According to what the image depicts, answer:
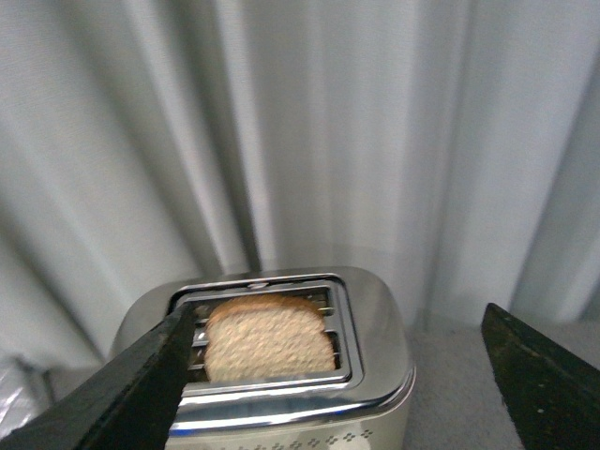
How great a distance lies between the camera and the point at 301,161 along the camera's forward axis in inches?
15.93

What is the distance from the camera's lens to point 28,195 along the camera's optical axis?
39.7 cm

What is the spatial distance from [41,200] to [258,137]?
24.8cm

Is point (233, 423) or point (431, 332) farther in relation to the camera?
point (431, 332)

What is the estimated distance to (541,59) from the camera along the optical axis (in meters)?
0.318

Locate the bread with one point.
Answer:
(271, 340)

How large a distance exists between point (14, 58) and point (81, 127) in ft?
0.211

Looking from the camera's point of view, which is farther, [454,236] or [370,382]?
[454,236]

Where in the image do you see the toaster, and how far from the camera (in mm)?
[376, 346], 305 mm

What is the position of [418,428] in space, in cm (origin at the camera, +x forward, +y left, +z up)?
(42.2, -13.5, -22.7)

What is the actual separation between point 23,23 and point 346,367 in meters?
0.359

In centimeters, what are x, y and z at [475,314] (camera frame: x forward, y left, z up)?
(52.3, -24.7, -12.0)

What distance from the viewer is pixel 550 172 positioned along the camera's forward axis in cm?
37.0

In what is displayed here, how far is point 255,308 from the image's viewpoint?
344mm

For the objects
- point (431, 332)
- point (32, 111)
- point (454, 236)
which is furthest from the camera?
point (431, 332)

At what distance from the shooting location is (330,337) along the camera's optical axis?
32.1cm

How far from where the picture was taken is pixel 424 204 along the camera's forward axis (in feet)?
1.376

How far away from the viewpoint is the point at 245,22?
303 mm
